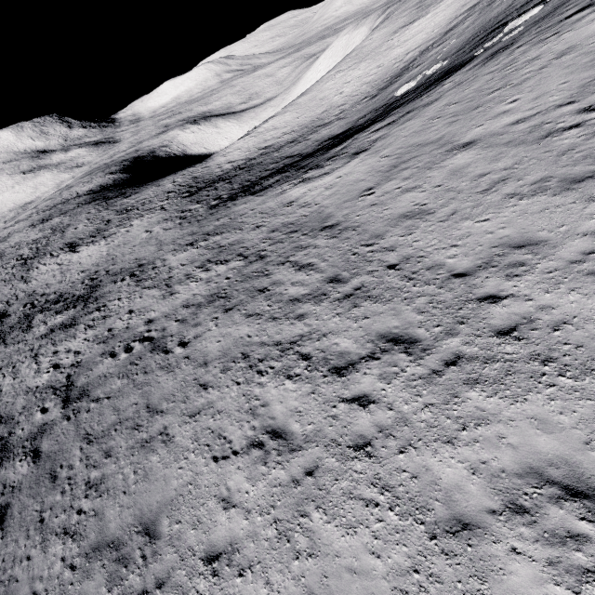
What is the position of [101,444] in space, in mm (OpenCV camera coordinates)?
(-7143, 5379, 10859)

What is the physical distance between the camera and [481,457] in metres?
5.50

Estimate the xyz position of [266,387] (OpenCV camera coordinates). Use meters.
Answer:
(-0.97, 2.78, 9.23)

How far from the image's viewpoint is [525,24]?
18.5 m

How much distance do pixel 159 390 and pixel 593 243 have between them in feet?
46.4

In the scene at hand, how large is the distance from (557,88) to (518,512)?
14.9m

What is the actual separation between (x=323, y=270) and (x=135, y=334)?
11.1 m

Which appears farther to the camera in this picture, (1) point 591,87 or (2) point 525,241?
(1) point 591,87

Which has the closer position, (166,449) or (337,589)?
(337,589)

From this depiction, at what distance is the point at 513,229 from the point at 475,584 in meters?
8.24

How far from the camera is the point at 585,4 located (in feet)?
48.5

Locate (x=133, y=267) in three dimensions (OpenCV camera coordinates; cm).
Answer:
(-1430, -263, 2592)

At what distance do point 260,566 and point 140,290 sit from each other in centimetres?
1887

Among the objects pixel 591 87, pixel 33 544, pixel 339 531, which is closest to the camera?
pixel 339 531

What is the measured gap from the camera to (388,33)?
50.3m

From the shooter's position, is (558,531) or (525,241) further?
(525,241)

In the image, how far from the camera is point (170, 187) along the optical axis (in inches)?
1944

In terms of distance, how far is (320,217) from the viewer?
1580cm

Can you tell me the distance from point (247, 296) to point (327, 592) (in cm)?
1033

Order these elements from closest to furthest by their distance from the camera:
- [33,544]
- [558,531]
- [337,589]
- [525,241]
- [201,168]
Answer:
[558,531] < [337,589] < [525,241] < [33,544] < [201,168]

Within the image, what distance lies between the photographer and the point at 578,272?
6789 millimetres

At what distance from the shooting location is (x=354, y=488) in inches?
243

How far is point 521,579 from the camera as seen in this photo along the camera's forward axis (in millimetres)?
4340
